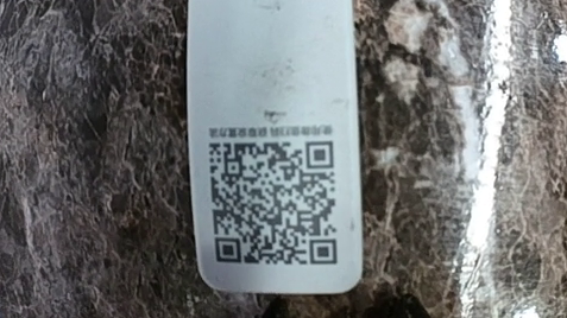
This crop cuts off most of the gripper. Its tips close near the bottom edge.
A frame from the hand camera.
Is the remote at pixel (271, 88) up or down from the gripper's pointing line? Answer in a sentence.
For pointing at the remote at pixel (271, 88), the required vertical shift in the end effector's frame is up.

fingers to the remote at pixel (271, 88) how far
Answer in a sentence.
The gap from the gripper tips to the remote at pixel (271, 88) is around 0.060 meters.

